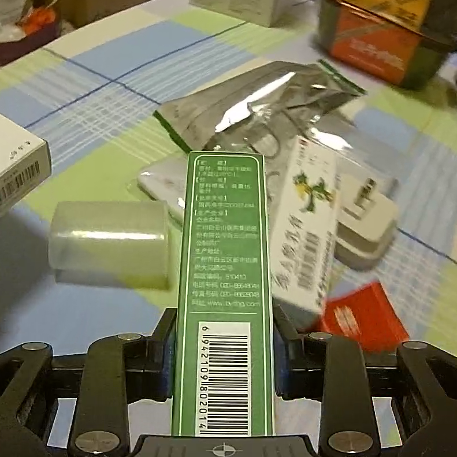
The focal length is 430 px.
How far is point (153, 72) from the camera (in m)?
0.449
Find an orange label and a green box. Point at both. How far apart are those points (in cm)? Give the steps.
Orange label: pixel (379, 47), depth ≈ 48.4 cm
Green box: pixel (222, 394), depth ≈ 10.3 cm
Difference across the image ≈ 32.0 cm
Depth difference = 48.4 − 10.3 = 38.1 cm
Straight-line distance = √(difference across the image² + depth difference²) = √(32.0² + 38.1²) = 49.8 cm
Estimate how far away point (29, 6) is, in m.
1.041
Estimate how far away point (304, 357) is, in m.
0.097
